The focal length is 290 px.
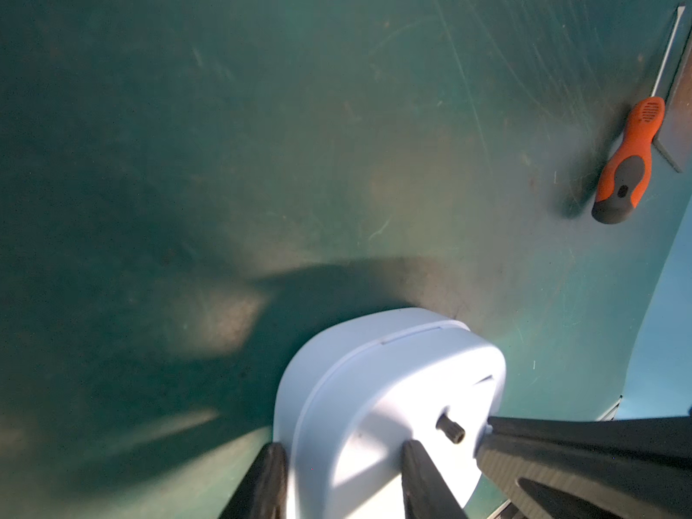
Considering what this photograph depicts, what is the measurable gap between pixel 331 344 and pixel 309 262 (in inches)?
1.04

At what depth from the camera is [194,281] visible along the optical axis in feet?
0.251

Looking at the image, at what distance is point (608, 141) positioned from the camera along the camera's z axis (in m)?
0.196

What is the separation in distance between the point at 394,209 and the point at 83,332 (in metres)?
0.094

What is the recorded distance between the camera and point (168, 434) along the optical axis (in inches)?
3.22

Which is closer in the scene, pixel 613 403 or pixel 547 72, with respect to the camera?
pixel 547 72

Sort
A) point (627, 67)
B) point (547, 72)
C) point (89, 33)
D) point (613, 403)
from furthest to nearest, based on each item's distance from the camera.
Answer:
1. point (613, 403)
2. point (627, 67)
3. point (547, 72)
4. point (89, 33)

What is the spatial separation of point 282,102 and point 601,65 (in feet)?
0.622

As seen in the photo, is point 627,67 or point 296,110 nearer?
point 296,110

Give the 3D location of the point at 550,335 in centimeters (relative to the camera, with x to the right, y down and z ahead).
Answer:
(16.6, 5.8, 23.0)

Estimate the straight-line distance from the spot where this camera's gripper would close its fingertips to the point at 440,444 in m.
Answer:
0.033

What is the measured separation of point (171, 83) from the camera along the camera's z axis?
0.215ft

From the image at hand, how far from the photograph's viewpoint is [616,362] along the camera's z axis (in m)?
0.403

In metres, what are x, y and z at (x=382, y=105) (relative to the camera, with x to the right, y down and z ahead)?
(0.012, -0.045, 0.095)

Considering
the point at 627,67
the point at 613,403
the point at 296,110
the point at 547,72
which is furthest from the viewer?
the point at 613,403

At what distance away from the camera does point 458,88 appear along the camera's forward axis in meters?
0.111

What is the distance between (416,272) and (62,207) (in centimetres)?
10.9

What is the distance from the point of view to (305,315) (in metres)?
0.098

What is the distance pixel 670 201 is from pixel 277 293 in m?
0.456

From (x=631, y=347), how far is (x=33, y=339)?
64.4 cm

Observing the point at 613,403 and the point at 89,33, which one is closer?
the point at 89,33

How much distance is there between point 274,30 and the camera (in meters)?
0.074

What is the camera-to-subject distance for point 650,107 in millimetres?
199

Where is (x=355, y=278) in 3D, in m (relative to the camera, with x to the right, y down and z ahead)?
(0.003, 0.007, 0.106)

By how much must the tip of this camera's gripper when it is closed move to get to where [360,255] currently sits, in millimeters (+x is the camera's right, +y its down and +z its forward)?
(4, -57, 13)

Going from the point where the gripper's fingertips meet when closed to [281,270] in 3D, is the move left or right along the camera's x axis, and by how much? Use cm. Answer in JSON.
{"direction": "left", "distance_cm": 2.1}

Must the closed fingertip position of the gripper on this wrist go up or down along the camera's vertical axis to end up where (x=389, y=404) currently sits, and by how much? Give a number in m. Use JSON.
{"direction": "up", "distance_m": 0.019}
